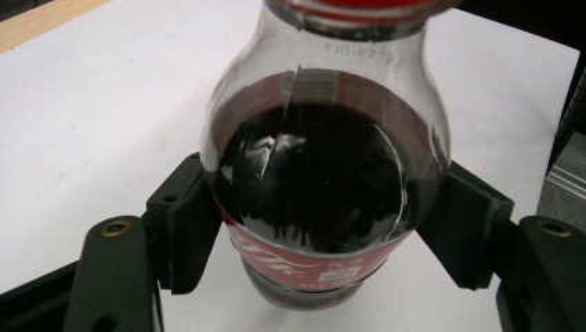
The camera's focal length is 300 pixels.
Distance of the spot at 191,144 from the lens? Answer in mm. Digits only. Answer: 251
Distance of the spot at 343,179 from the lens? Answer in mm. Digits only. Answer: 69
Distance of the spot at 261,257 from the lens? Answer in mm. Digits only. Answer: 83
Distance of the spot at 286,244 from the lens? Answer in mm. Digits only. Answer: 72
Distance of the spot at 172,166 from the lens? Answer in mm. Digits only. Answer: 239
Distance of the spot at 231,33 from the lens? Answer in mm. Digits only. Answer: 338
